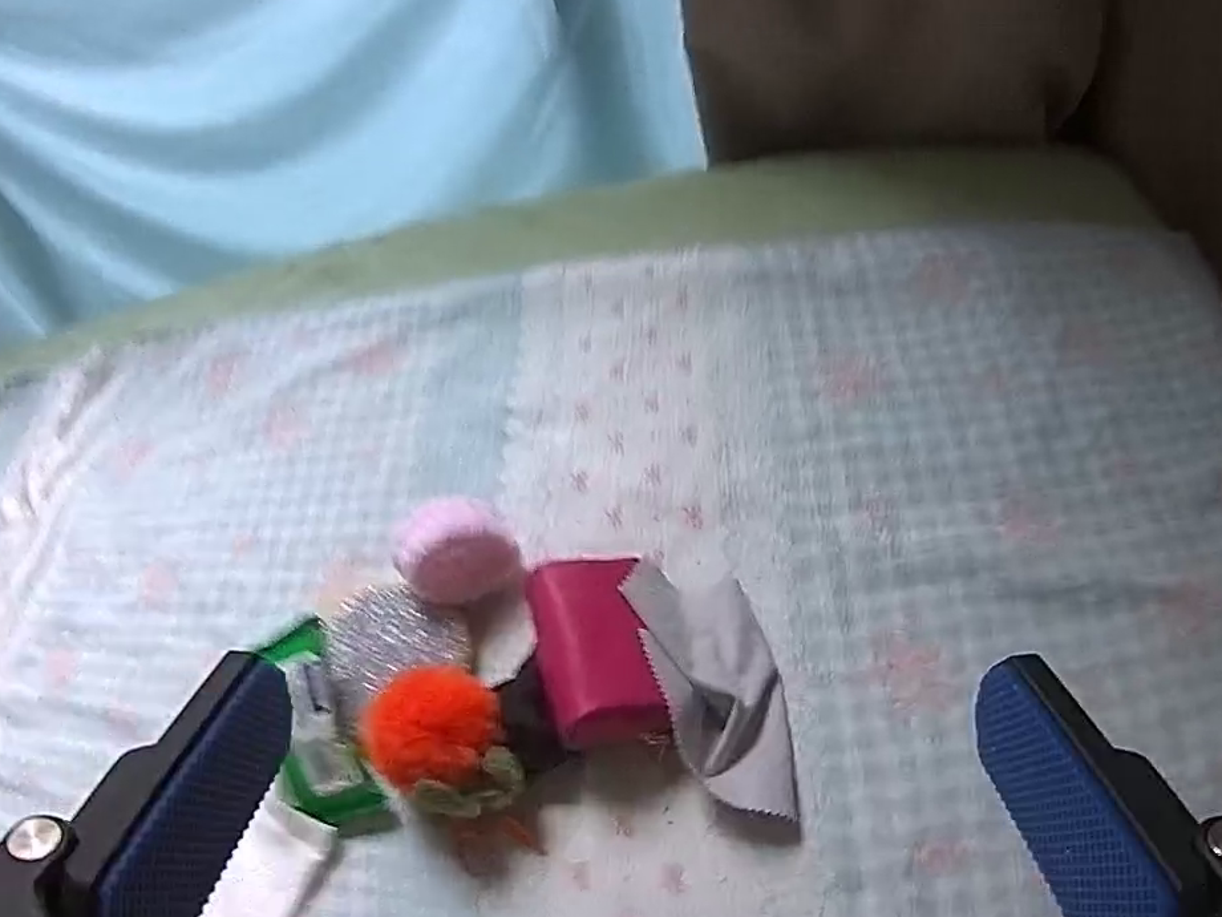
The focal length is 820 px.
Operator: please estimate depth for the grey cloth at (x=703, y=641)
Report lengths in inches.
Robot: 17.2 inches
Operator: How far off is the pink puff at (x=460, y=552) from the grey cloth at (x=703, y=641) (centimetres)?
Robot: 14.5 centimetres
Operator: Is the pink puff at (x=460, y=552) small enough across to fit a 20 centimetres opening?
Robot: Yes
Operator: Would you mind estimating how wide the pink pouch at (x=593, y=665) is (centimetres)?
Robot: 5.4 centimetres
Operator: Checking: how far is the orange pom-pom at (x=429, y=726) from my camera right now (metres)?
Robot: 0.373 metres
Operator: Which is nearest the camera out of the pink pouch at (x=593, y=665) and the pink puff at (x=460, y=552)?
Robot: The pink pouch
